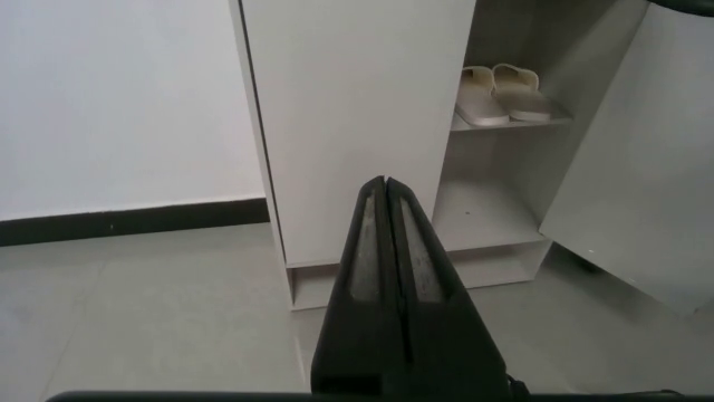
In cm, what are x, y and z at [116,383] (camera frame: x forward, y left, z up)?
(60.5, 40.3, -29.8)

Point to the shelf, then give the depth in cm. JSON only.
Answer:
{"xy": [515, 123], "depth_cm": 59.8}

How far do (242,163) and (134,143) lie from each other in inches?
8.25

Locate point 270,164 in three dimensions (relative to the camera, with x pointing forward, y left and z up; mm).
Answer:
(491, 116, 55)

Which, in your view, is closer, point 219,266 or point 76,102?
point 76,102

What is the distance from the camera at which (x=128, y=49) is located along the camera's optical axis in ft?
2.01

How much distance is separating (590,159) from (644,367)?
1.353 ft

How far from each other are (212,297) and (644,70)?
2.670ft

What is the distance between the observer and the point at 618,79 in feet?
1.70

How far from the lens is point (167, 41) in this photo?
24.24 inches

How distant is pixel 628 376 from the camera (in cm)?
65.5

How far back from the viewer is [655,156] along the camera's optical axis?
0.52m

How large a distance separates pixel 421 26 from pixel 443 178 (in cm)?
43.5

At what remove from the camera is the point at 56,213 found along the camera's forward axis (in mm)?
788

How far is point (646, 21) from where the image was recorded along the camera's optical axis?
1.550 ft

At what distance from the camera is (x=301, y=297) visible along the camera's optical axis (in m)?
0.71

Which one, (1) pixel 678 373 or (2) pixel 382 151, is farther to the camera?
(1) pixel 678 373
